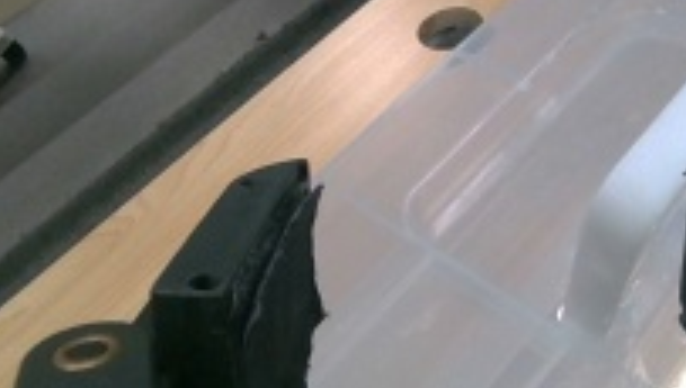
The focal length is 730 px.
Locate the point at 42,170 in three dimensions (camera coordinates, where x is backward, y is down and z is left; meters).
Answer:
(-1.564, -0.050, 0.608)

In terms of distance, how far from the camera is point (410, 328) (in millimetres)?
365

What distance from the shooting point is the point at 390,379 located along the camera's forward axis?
1.159 feet

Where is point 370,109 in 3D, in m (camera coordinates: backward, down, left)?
(-0.501, -0.058, -0.020)

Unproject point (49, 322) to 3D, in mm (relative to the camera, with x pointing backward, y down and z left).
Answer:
(-460, 76, 174)

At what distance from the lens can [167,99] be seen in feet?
5.265

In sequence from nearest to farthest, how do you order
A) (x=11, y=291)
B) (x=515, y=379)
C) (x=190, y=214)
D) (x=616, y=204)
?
(x=616, y=204) < (x=515, y=379) < (x=190, y=214) < (x=11, y=291)

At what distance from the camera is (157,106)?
159.7cm

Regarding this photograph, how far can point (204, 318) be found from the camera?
0.239 ft

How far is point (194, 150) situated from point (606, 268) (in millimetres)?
419

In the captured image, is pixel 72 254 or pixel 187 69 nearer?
pixel 72 254

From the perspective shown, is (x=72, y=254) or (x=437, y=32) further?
(x=437, y=32)

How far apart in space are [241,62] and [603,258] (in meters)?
1.534

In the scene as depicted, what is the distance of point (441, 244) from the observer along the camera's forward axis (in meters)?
0.387

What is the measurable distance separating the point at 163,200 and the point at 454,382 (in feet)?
0.803

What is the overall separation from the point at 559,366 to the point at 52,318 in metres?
0.301

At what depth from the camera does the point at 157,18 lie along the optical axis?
1.825m

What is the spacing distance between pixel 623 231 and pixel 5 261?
145.8cm

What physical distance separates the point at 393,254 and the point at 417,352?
57 millimetres

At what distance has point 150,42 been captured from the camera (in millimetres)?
1767

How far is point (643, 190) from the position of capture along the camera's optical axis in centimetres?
12.3

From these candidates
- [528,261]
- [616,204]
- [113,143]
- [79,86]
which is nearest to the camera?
[616,204]

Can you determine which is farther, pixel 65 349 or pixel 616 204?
pixel 616 204
